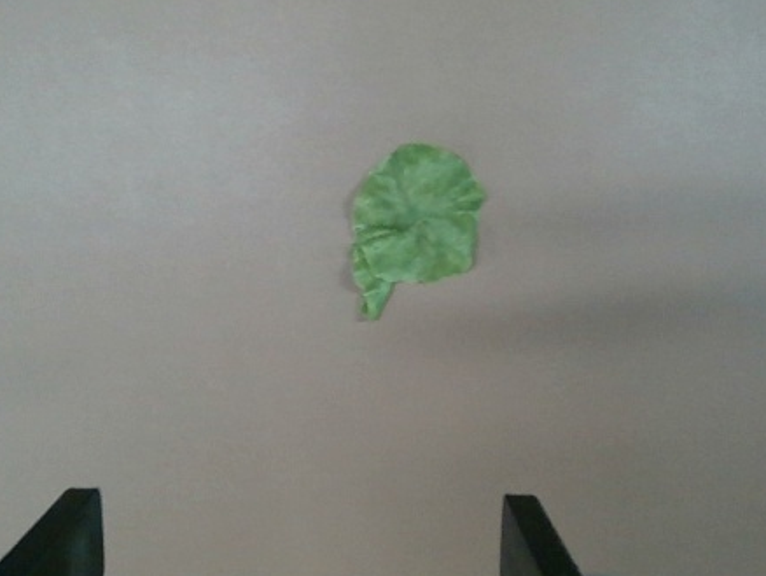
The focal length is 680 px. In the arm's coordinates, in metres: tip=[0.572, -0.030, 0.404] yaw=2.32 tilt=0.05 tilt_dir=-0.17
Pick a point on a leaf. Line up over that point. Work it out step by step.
Leaf: at (417, 203)
Spot straight below the gripper: (355, 287)
Offset right in the picture: about 0.051 m
Offset up in the picture: about 0.068 m
Picture right, in the arm's axes = (cos(yaw), sin(yaw)) = (cos(2.32), sin(2.32)) = (-0.681, 0.732)
Picture up, in the arm's axes = (-sin(yaw), cos(yaw)) = (-0.732, -0.681)
Move = offset right * picture right + offset up * picture up = 0.051 * (-0.681, 0.732) + 0.068 * (-0.732, -0.681) = (-0.085, -0.009) m
Target = tip + move = (0.572, -0.030) + (-0.085, -0.009) = (0.487, -0.039) m
Distance to move = sqrt((-0.085)^2 + (-0.009)^2) = 0.085 m
Lined up before moving (within 0.02 m)? 0.085 >= 0.02, so no
